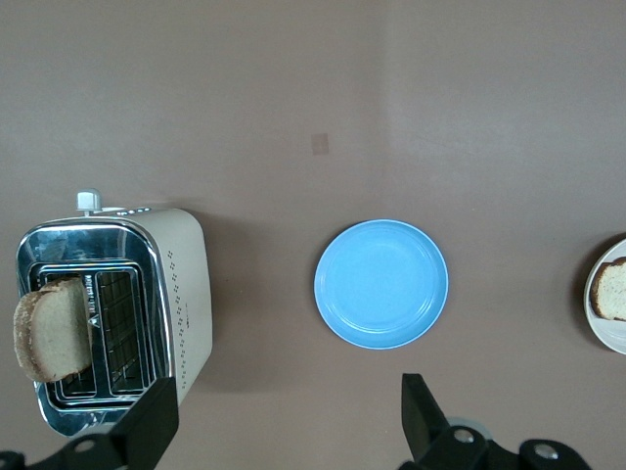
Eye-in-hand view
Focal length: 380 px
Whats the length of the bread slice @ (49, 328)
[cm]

9.8 centimetres

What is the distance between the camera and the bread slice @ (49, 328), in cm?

37.1 centimetres

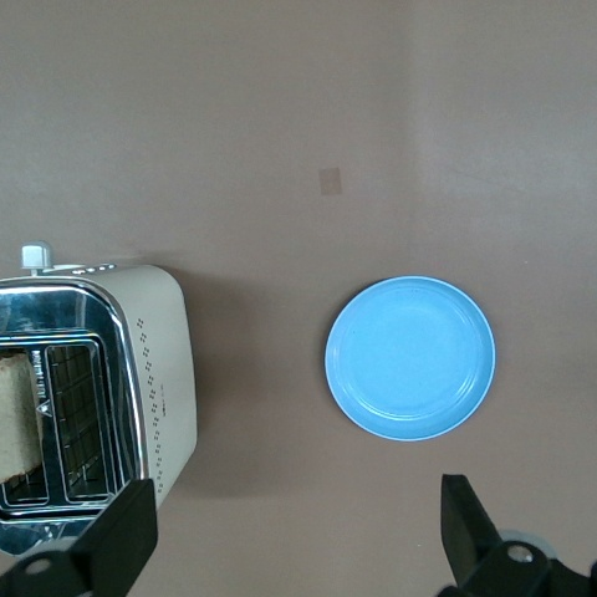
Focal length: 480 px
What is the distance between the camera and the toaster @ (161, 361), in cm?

45.8 centimetres

